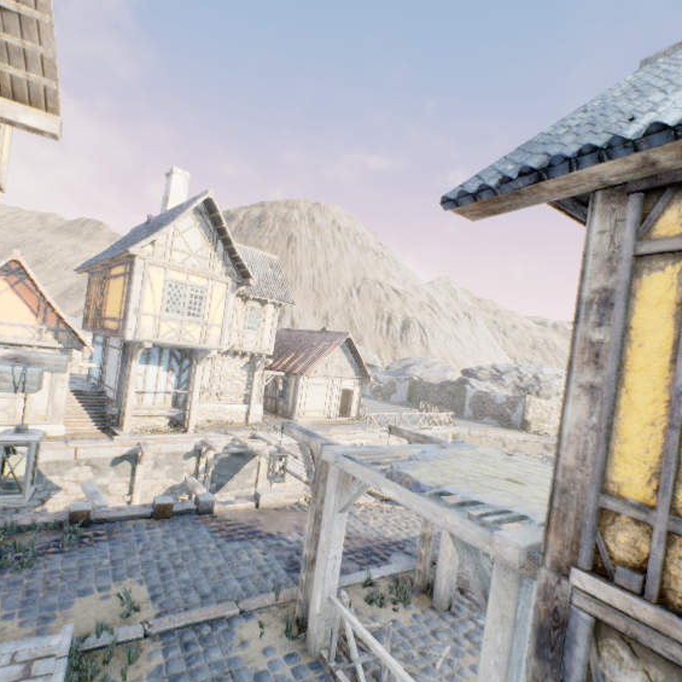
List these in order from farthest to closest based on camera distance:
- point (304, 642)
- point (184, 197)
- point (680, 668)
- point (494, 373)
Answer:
point (494, 373)
point (184, 197)
point (304, 642)
point (680, 668)

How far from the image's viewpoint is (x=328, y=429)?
904 inches

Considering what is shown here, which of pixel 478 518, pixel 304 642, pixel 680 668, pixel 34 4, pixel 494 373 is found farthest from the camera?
pixel 494 373

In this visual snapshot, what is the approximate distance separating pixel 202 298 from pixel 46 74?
10961mm

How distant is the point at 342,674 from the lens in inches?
200

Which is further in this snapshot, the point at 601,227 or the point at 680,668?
the point at 601,227

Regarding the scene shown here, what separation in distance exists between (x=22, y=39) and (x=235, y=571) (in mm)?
8792

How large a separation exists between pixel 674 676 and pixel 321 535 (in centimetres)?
413

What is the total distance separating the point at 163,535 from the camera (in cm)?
809

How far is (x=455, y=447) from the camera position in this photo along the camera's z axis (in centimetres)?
679

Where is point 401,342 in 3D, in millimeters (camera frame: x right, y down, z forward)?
(11095, 349, 73066)

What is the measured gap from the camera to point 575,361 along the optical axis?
3060mm

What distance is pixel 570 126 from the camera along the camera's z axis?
3862mm

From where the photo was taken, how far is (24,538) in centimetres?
715

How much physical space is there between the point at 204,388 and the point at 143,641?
50.8 feet

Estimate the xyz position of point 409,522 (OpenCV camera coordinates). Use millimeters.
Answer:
(1923, 5152, 10844)

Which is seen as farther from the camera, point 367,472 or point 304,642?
point 304,642

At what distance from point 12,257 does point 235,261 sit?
7.50 meters

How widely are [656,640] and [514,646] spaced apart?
1256mm

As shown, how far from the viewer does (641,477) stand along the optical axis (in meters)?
2.61

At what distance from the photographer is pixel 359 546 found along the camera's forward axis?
8.96m

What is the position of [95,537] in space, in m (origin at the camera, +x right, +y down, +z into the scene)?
(-5.07, 4.07, 7.59)

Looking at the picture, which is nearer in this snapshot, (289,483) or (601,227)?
(601,227)
